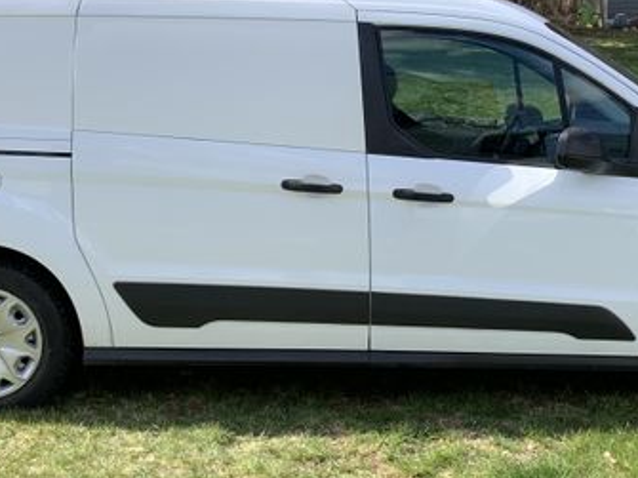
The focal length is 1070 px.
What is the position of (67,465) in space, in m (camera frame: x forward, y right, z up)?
(4.12, -0.93, -0.83)

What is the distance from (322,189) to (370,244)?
307mm

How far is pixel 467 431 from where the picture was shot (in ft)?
14.5

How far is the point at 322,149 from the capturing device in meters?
4.47

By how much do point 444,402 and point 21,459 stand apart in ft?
5.79

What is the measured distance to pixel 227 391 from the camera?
195 inches

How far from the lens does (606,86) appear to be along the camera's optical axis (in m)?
4.50

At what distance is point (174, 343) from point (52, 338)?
508 mm

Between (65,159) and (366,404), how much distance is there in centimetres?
167

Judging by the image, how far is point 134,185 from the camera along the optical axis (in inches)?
178

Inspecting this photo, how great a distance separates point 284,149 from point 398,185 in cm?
50

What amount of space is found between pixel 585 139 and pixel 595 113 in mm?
244

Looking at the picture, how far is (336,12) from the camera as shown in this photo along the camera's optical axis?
4.52m

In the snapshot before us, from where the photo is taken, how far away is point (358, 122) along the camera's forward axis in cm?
447

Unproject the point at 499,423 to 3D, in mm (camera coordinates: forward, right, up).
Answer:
(4505, 756, -761)

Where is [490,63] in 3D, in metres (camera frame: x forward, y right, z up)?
(4.65, 0.76, 0.77)

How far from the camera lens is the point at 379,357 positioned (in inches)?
181

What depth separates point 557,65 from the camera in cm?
457
